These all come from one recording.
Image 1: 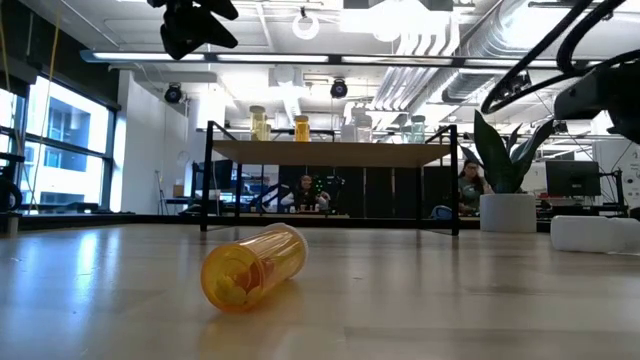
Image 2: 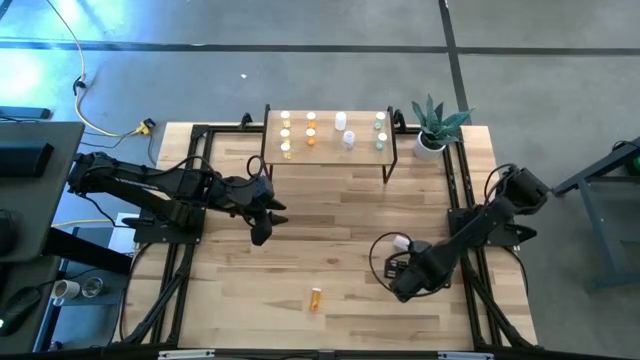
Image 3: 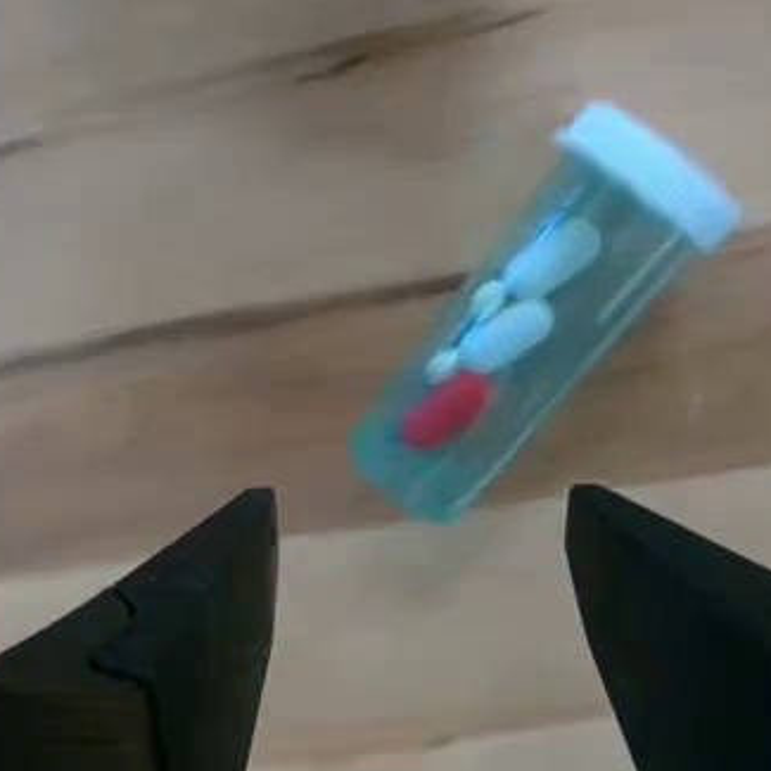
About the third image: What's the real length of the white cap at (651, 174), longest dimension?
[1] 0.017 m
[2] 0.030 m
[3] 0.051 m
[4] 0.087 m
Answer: 2
